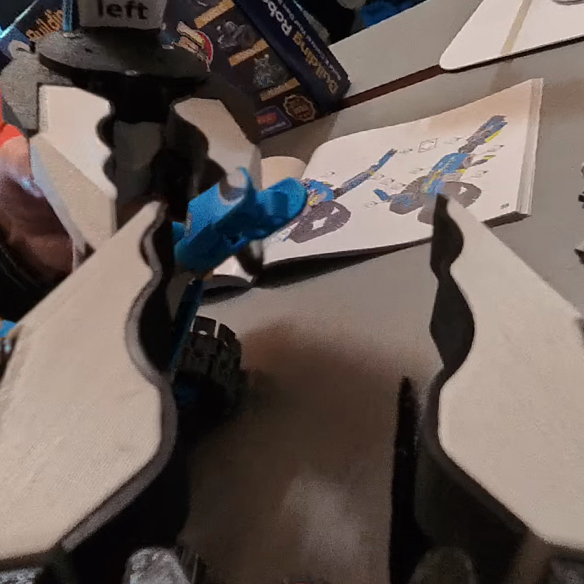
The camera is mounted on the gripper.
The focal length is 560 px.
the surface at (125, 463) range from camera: 2.8 inches
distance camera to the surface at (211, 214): 5.5 inches
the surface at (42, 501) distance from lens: 2.7 inches
